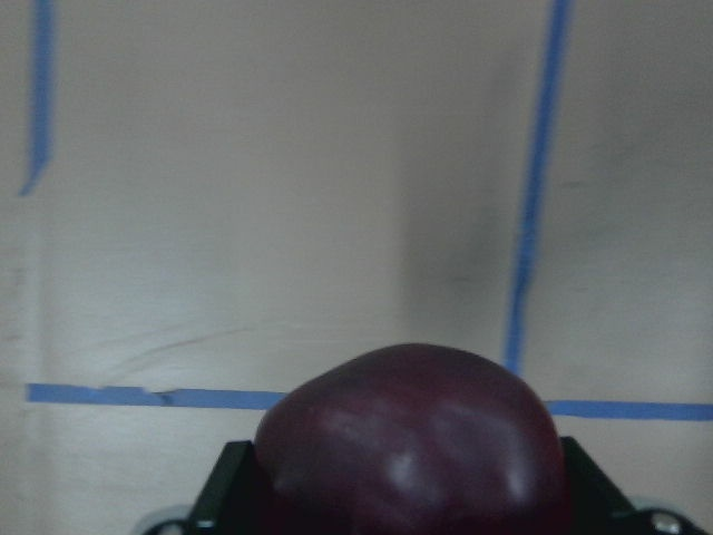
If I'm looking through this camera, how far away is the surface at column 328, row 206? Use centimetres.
25.8 centimetres
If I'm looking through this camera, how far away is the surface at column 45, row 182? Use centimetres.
24.9 centimetres
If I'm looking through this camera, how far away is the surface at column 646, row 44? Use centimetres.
25.4 centimetres
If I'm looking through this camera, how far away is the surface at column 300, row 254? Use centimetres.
26.0 centimetres
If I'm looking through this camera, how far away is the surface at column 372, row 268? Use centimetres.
26.3 centimetres
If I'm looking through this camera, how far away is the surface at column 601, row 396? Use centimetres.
27.9 centimetres
